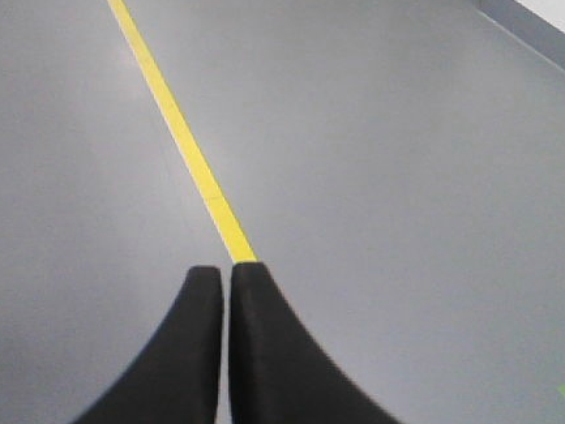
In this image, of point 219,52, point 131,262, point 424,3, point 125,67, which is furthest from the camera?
point 424,3

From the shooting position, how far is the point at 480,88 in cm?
218.1

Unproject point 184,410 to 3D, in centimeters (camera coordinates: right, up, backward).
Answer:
(-1.1, -2.2, -7.3)

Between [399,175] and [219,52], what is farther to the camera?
[219,52]

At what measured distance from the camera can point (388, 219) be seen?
5.334 ft

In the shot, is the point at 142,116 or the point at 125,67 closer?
the point at 142,116

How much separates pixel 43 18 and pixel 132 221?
103.0 centimetres

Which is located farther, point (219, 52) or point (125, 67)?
point (219, 52)

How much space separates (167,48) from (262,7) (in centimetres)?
50.8

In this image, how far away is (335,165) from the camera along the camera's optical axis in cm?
175.4

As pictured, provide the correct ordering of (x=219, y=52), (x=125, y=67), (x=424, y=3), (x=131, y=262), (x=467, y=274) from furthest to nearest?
1. (x=424, y=3)
2. (x=219, y=52)
3. (x=125, y=67)
4. (x=467, y=274)
5. (x=131, y=262)

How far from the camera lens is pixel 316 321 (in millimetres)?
1364

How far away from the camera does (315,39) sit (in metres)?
2.267

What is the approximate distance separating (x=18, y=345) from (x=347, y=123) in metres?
1.106

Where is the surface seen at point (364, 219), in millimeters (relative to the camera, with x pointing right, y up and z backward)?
(200, -18, -1612)

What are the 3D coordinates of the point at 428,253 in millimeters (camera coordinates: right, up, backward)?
(339, -95, -1563)

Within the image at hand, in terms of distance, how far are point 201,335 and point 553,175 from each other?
194.5cm

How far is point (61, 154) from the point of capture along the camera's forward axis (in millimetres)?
1612

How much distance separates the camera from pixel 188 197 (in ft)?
5.153

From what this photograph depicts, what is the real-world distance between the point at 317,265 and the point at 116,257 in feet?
1.461

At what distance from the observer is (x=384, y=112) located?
6.499ft

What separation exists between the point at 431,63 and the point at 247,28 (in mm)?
656

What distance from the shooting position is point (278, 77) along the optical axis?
2.040m
